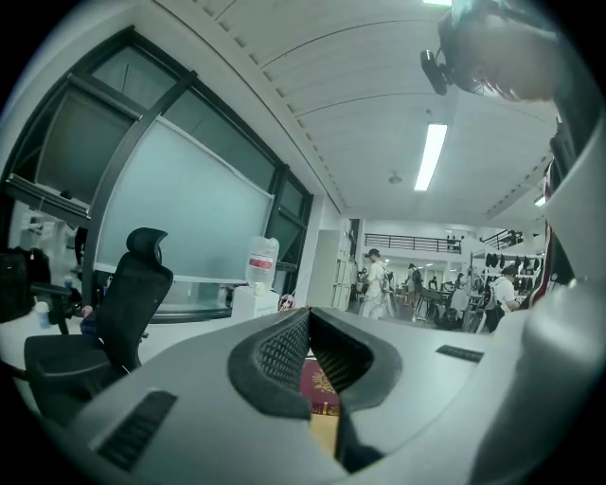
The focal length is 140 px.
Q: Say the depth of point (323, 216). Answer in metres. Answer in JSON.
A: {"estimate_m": 2.742}
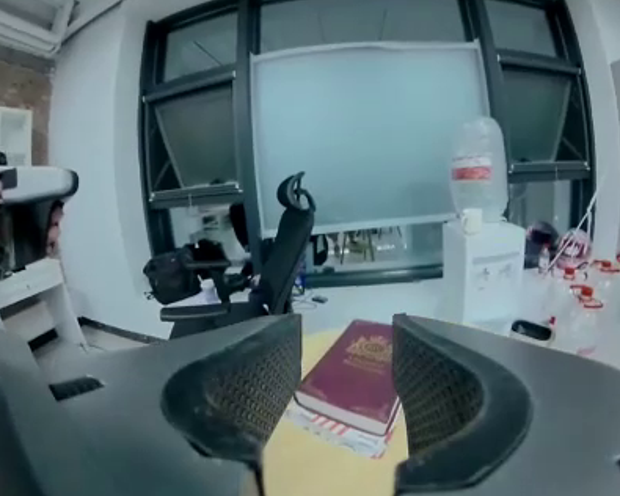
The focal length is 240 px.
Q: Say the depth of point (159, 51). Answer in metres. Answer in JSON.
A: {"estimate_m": 1.507}
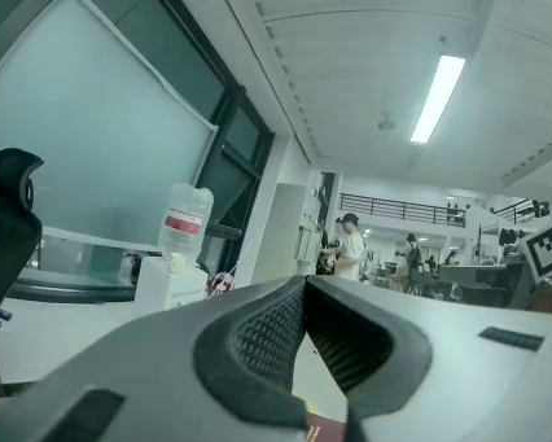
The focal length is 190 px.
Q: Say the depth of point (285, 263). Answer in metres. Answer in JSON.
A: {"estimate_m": 2.279}
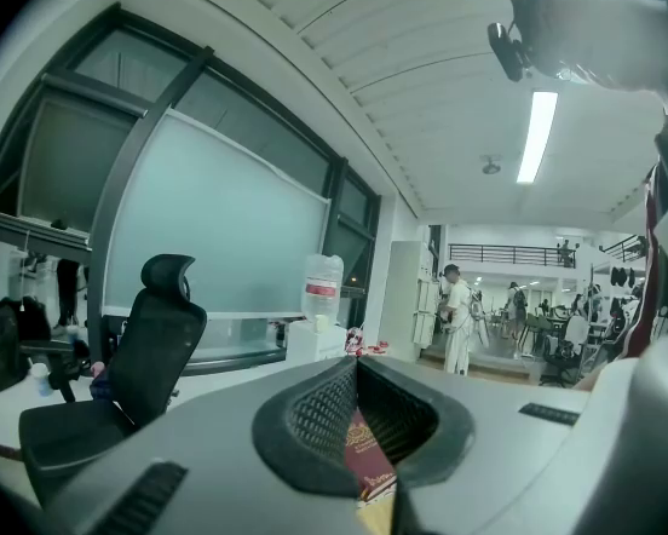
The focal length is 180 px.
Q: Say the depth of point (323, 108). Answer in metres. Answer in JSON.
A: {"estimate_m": 1.320}
